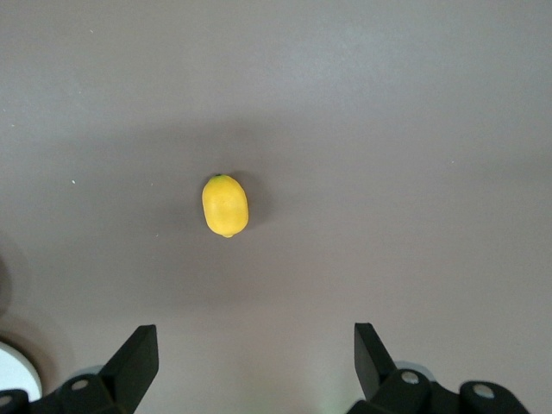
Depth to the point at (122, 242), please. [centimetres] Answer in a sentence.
From the lens, the point at (122, 242) is about 52.8 centimetres away.

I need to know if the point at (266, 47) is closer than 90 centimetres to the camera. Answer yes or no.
Yes

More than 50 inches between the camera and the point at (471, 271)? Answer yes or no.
No

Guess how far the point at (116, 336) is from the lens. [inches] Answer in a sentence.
Along the camera's viewing axis, the point at (116, 336) is 23.2 inches out.

